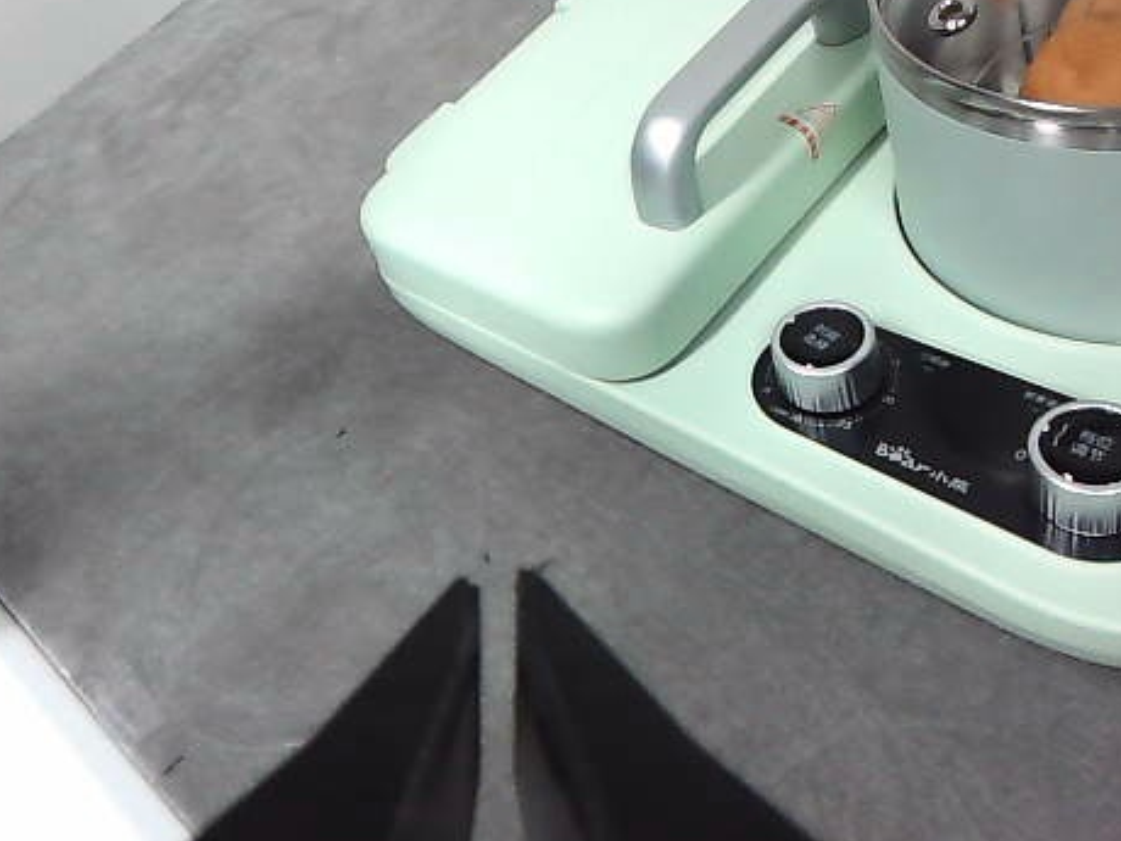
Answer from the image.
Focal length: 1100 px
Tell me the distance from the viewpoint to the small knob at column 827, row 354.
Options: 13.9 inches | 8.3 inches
13.9 inches
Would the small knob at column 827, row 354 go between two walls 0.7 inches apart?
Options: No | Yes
No
